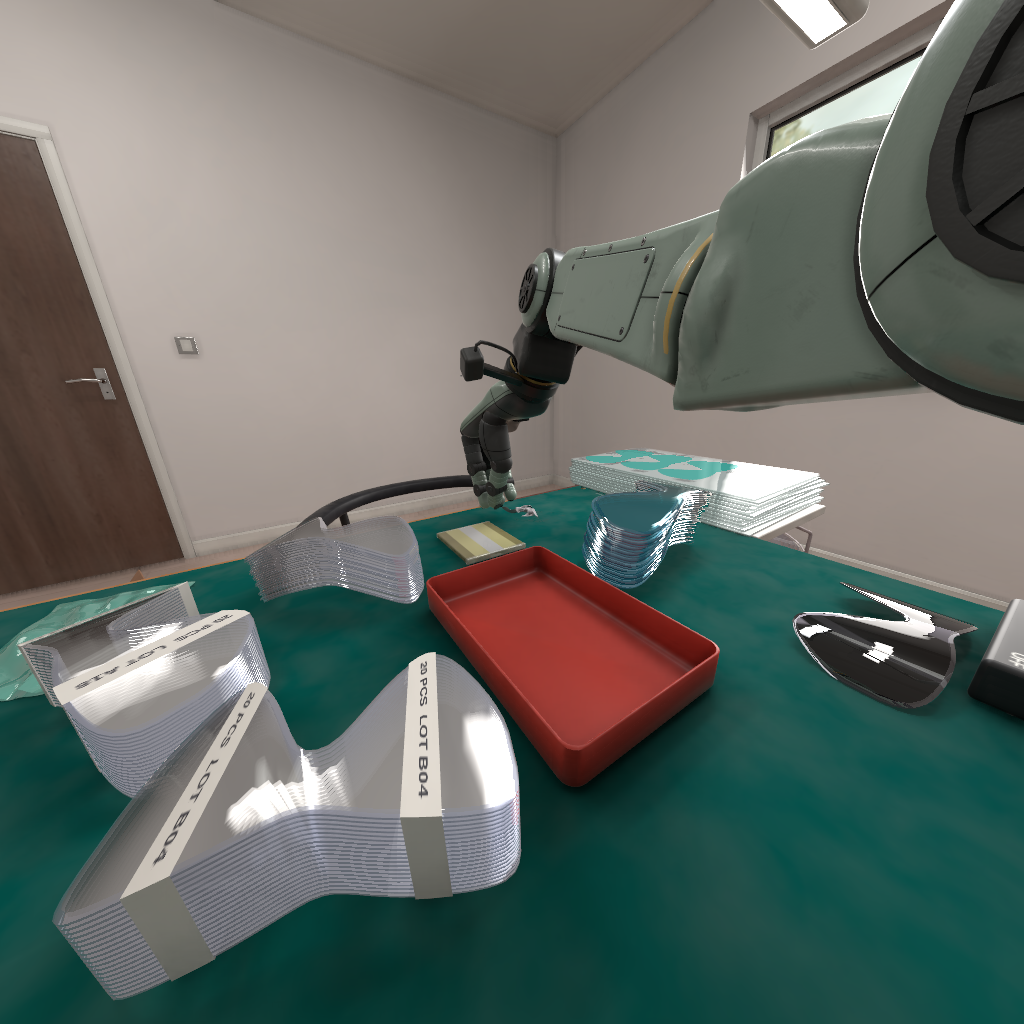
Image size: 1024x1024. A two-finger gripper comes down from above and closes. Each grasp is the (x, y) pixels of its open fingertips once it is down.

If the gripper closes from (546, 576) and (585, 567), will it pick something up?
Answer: No

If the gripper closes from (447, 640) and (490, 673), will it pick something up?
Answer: No

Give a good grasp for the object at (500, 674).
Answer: [[436, 673], [495, 640]]

